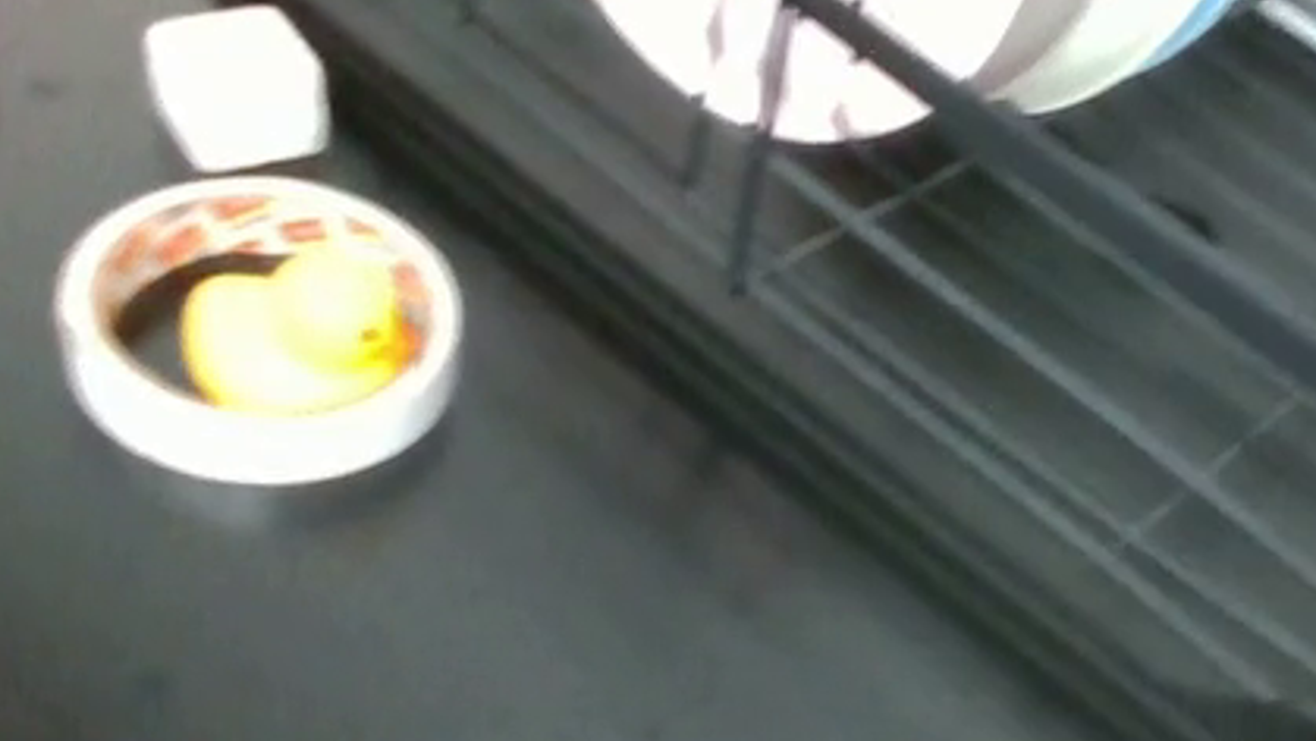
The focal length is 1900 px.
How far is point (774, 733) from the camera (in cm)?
45.6
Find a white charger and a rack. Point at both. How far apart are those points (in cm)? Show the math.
White charger: pixel (237, 83), depth ≈ 52.0 cm
Rack: pixel (1213, 375), depth ≈ 56.5 cm
Gap in the image plane ≈ 28.2 cm
Depth gap = 56.5 - 52.0 = 4.5 cm
Distance = √(gap in the image plane² + depth gap²) = √(28.2² + 4.5²) = 28.6 cm
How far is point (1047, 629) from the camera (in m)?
0.487
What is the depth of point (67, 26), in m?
0.552
